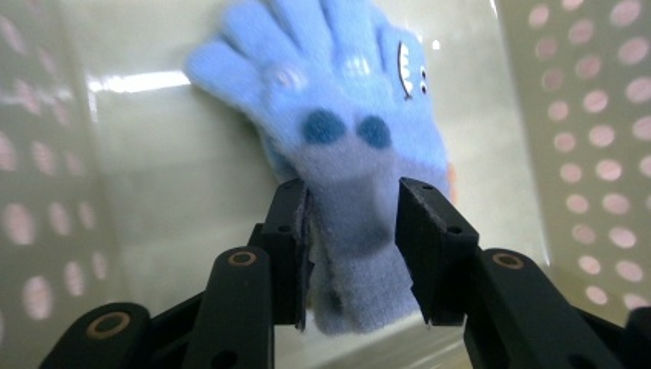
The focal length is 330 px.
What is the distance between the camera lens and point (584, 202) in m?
0.153

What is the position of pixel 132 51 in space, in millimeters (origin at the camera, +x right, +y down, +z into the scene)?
(-70, -48, 121)

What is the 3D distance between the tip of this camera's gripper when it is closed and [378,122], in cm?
3.0

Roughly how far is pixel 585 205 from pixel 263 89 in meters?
0.153

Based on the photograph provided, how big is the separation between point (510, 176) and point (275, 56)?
133 millimetres

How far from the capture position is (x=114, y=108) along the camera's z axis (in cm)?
11.8

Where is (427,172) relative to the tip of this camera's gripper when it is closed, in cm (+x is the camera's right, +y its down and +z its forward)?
(2.9, -1.1, 1.4)

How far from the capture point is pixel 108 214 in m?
0.116

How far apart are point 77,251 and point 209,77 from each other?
0.069 m

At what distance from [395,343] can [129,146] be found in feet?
0.448

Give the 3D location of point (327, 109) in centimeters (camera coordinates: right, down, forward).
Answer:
(0.1, -2.5, 11.4)

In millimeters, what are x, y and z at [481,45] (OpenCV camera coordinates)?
(81, -71, 169)

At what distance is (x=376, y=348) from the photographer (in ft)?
0.479

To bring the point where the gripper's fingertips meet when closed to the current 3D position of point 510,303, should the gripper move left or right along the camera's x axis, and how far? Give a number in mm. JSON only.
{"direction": "right", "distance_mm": 20}

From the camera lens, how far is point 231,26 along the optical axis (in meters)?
0.120

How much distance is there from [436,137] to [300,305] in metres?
0.089

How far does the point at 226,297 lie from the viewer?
0.186 ft

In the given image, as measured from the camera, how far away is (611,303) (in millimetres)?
151

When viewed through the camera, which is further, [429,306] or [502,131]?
[502,131]

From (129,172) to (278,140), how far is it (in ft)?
0.185

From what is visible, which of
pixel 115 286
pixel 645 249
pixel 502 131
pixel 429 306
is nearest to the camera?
pixel 429 306

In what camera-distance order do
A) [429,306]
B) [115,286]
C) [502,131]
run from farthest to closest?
1. [502,131]
2. [115,286]
3. [429,306]

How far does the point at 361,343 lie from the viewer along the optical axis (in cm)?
14.4

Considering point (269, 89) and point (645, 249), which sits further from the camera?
point (645, 249)

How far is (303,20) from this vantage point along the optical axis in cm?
12.3

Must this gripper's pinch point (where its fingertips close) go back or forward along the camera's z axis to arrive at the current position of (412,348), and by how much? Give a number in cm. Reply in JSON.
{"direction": "forward", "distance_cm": 3.9}

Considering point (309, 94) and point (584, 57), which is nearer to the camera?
point (309, 94)
